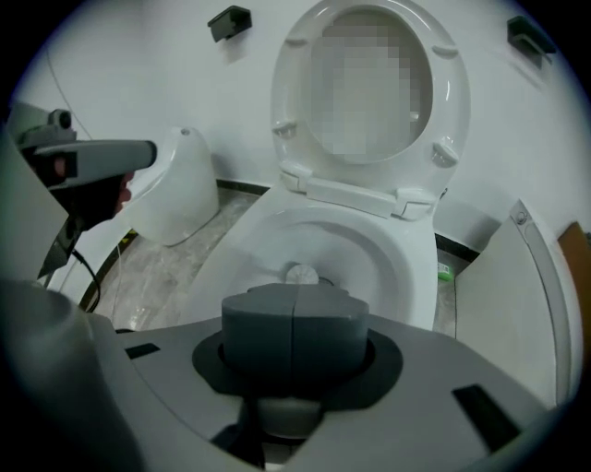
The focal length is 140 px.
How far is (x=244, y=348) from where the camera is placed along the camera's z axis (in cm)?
5.2

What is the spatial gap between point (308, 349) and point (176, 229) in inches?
38.06

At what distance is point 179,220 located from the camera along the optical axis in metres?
0.67

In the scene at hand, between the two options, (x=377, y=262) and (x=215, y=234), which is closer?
(x=377, y=262)

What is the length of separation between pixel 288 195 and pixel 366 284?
0.913ft

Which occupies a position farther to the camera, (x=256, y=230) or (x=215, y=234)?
(x=215, y=234)

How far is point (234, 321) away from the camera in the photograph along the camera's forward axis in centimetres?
5.3

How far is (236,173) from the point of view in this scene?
3.061 ft

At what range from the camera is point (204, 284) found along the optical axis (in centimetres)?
17.9

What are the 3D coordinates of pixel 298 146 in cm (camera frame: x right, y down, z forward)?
(0.1, -18.8, 25.1)

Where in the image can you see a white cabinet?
(517, 303)

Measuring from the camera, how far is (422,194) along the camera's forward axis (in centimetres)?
19.7

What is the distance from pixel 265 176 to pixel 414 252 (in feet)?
2.92

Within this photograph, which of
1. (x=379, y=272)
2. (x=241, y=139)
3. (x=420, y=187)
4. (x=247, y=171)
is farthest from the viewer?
(x=247, y=171)

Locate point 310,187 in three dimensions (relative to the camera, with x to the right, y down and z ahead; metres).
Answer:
(0.026, -0.106, 0.276)

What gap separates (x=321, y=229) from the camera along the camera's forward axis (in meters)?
0.32

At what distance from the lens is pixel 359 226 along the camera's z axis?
267 mm

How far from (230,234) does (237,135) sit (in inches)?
31.58
